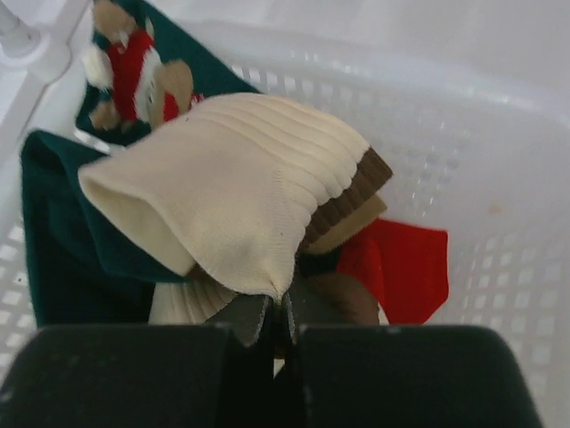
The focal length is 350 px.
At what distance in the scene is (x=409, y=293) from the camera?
0.656 feet

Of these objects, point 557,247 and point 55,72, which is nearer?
point 557,247

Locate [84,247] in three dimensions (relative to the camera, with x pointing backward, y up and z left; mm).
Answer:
(-168, -16, 97)

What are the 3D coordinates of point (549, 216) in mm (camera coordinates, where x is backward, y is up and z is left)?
(-144, -1, -112)

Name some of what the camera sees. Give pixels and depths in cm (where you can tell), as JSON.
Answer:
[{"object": "brown band", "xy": [348, 198]}, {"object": "red sock", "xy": [405, 263], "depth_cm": 20.5}]

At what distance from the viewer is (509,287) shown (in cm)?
15.5

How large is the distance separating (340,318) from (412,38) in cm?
29.2

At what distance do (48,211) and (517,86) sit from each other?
22.1cm

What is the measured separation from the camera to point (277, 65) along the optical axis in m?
0.177

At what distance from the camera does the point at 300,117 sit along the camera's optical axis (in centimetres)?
13.9

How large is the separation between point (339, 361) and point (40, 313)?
162 mm

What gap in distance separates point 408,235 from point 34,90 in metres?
0.357

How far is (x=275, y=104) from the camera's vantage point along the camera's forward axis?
0.466 feet

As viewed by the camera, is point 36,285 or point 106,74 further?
point 106,74

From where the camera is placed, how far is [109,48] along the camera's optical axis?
0.587 ft

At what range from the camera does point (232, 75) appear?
0.179 metres

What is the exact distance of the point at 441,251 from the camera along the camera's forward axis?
0.206 metres

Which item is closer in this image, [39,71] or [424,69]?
[424,69]
